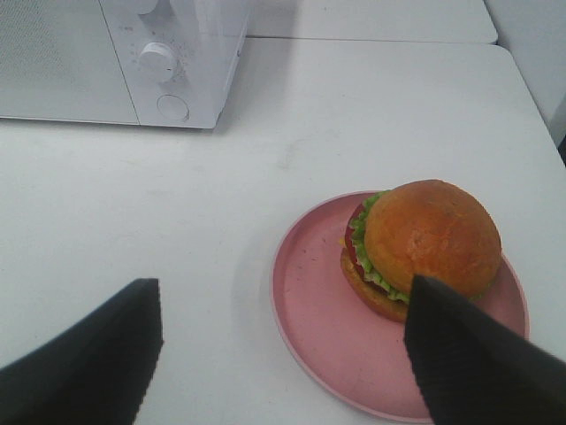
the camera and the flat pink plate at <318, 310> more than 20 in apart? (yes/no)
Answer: No.
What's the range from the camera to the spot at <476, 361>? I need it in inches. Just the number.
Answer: 3.3
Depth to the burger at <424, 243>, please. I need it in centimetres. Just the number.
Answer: 30.7
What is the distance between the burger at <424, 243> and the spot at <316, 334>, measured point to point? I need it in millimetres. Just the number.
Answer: 123
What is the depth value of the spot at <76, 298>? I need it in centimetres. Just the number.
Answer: 39.7
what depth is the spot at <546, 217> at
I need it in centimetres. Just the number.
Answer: 44.6
